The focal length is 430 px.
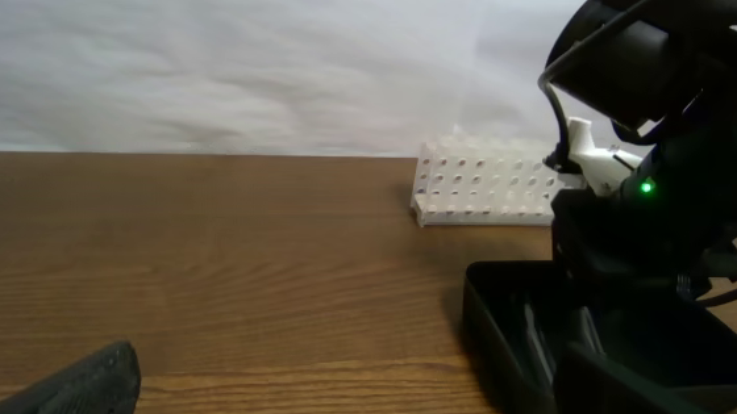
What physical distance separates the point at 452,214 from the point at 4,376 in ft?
1.393

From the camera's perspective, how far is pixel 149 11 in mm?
505

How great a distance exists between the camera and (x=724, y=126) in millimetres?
213

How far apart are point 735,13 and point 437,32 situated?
0.415 metres

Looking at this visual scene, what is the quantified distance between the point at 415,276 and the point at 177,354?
218mm

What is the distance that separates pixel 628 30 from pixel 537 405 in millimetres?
219

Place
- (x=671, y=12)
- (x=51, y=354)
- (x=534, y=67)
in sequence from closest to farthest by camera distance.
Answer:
(x=671, y=12), (x=51, y=354), (x=534, y=67)

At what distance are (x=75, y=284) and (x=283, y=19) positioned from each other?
38.8cm

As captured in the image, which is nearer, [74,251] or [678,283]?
[678,283]

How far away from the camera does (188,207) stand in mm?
475

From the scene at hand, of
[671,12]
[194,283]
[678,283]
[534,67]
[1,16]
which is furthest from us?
[534,67]

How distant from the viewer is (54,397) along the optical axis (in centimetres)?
6.9

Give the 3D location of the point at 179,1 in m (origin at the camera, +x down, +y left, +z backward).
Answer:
(-0.250, 0.230, -0.506)

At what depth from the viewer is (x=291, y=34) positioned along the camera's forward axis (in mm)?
550

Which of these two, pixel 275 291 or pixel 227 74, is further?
pixel 227 74

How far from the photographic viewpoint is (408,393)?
295 millimetres

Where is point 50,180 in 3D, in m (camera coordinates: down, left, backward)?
(-0.032, 0.385, -0.492)

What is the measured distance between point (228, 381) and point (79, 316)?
0.452ft

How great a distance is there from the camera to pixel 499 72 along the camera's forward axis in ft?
2.063

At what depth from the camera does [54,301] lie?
327 millimetres

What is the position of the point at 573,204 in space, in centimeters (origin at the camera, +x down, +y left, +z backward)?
(-0.2, -13.4, -28.7)

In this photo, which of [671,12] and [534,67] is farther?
[534,67]

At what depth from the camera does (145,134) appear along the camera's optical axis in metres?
0.579
